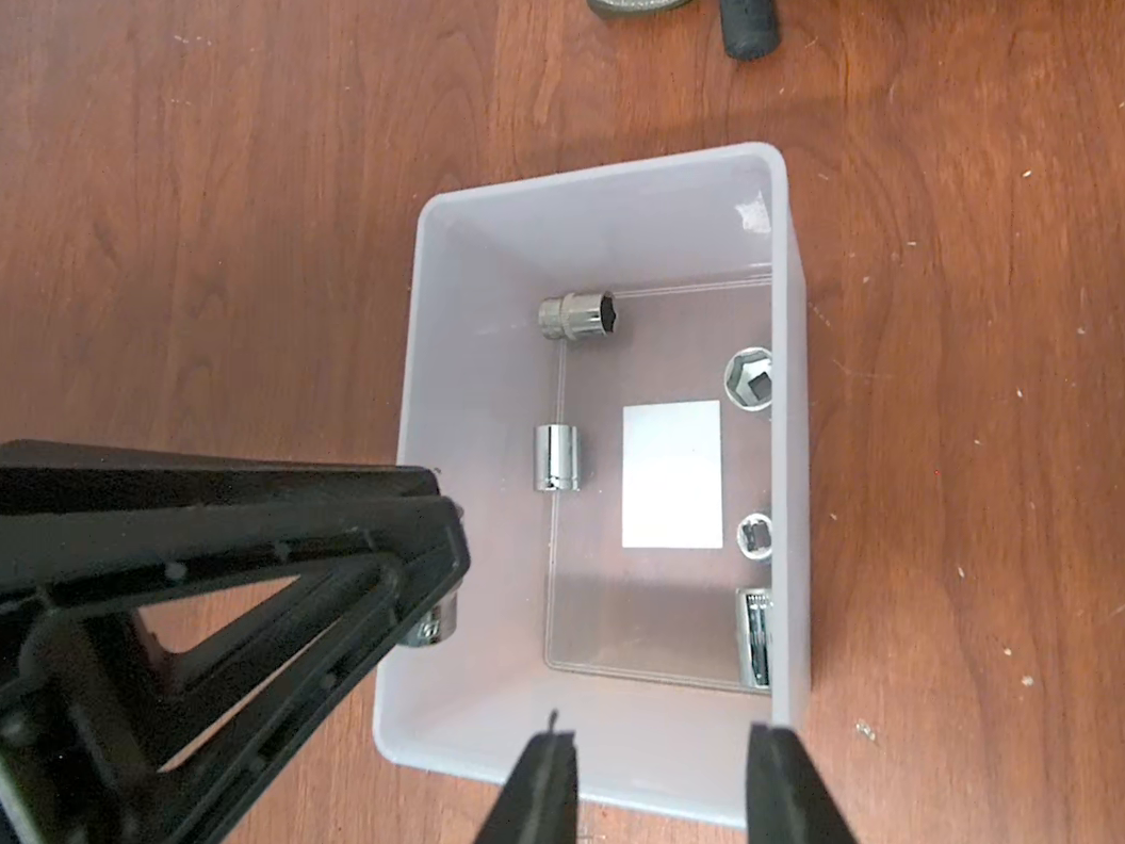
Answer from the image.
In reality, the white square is 0.03 m wide.
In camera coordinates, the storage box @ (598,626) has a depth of 0.24 m.
